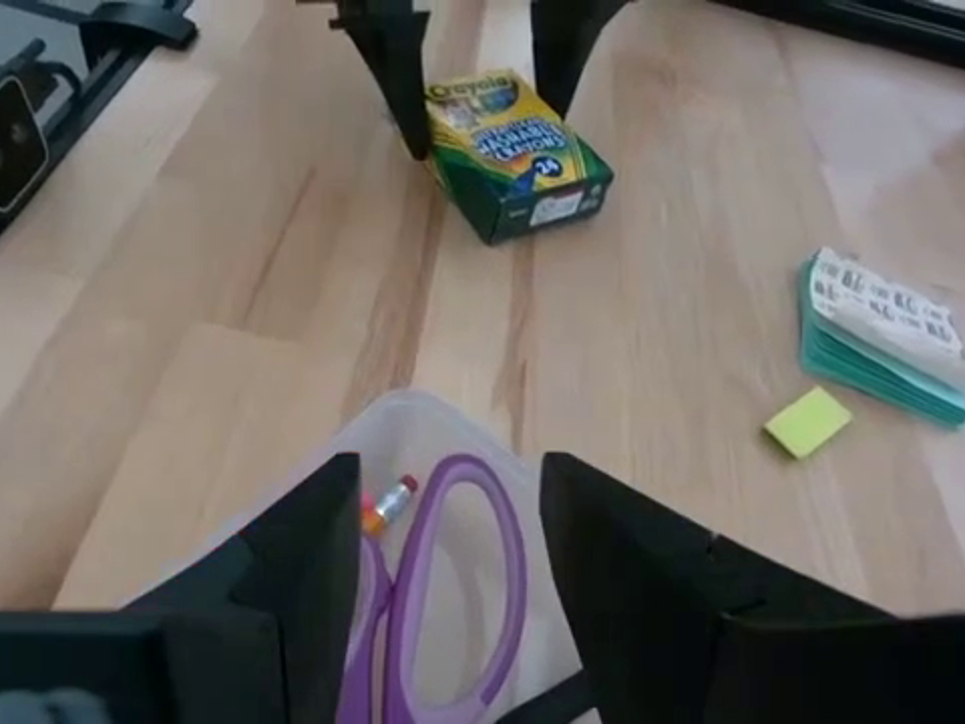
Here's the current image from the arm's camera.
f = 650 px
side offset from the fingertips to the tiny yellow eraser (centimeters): 17.7 to the right
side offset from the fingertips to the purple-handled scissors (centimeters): 1.4 to the right
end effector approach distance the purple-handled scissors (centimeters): 9.3
